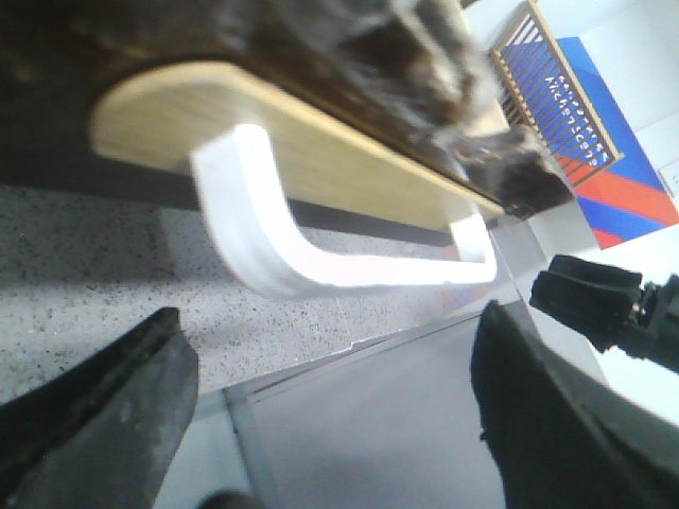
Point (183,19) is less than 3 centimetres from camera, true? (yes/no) no
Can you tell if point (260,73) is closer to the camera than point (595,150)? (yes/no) yes
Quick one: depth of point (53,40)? 6.6 centimetres
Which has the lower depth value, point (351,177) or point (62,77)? point (62,77)
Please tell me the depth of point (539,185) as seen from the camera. 21.4 centimetres
